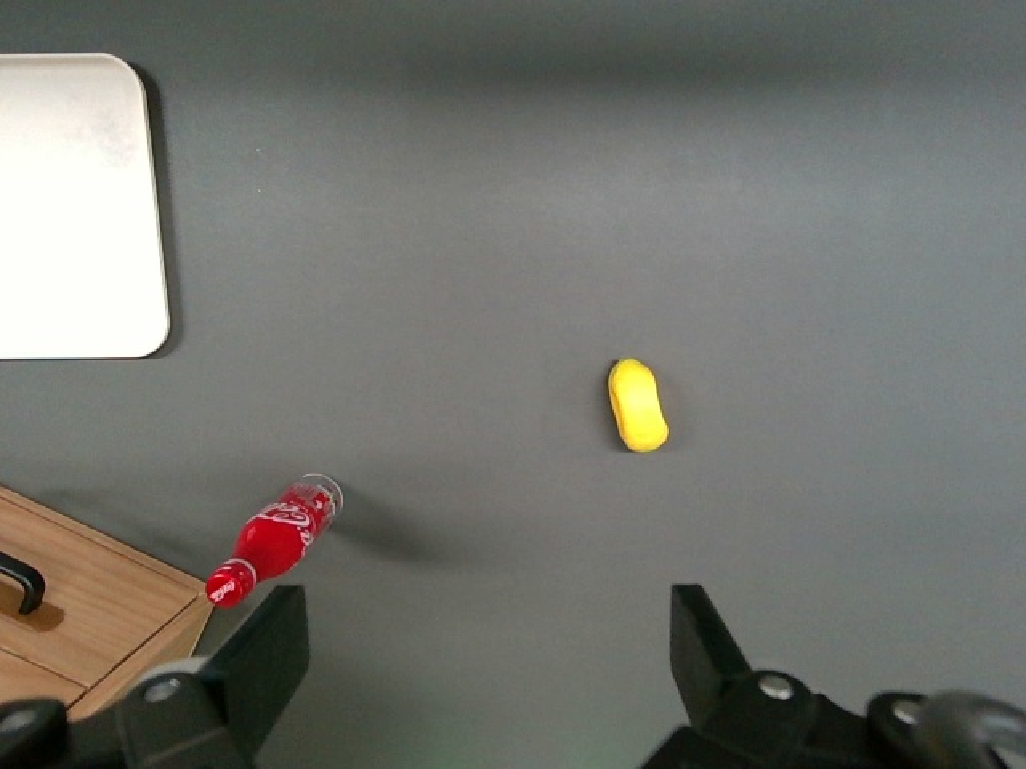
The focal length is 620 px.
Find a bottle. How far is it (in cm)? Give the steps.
Pixel: (276, 537)
Edges: (251, 519), (295, 563)
Apparent size = √((295 − 251)² + (563 − 519)²) = 62 px
True size ≈ 5.0 cm
Distance = focal length × true size / apparent size = 620 × 5.0 / 62 = 50.0 cm
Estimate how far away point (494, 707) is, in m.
0.65
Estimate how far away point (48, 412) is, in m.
0.60
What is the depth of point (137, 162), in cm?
55.6
